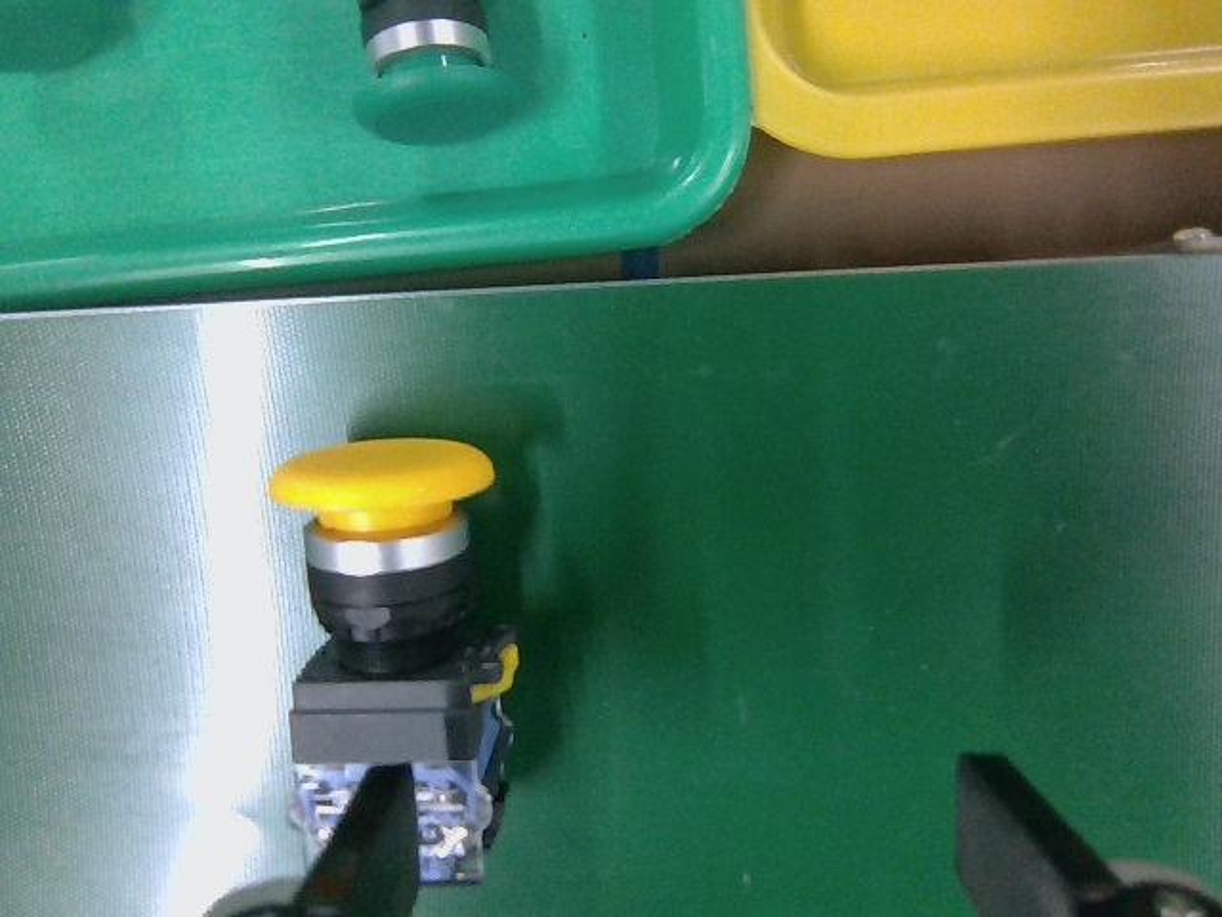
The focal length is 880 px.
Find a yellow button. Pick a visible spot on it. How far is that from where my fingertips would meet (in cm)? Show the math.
Where the fingertips would meet: at (682, 784), depth ≈ 16.0 cm
Yellow button: at (375, 488), depth ≈ 15.4 cm
Forward = object depth - fingertip depth = 15.4 - 16.0 = -0.6 cm
Right of the fingertips ≈ -5.4 cm
Down from the fingertips ≈ -5.4 cm
Total distance = √(forward² + right² + down²) = √((-0.6)² + (-5.4)² + (-5.4)²) = 7.7 cm
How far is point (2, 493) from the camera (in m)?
0.185
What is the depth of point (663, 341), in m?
0.176
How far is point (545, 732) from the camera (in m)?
0.187
